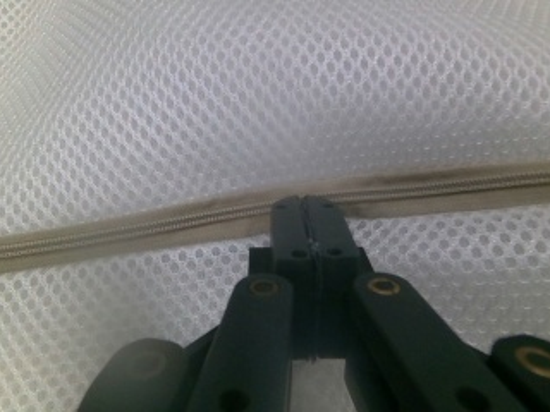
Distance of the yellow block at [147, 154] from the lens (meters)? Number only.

not in view

Depth reading at the zipper at [456, 184] (meters)? Number only.

0.118

How far does the spot at pixel [54, 78] lie from the point of view of this shot (meters)? Number only.

0.167

